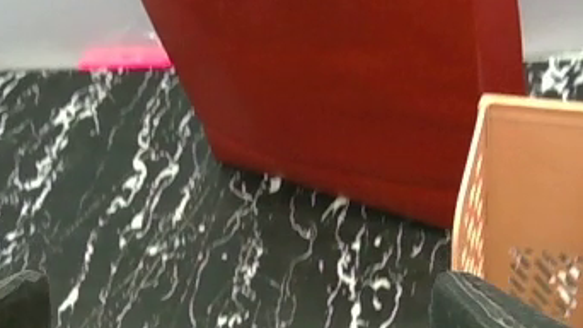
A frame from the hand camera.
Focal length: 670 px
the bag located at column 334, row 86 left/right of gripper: Right
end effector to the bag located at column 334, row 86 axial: 33.4 centimeters
